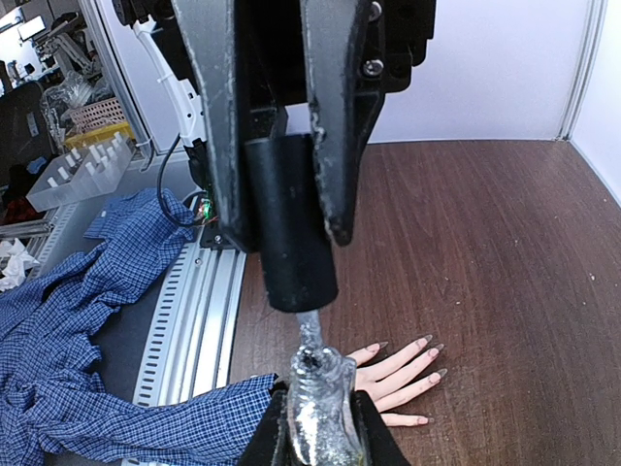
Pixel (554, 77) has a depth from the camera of 544 mm.
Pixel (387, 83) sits 117 mm from the camera.
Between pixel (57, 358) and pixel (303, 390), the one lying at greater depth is pixel (57, 358).
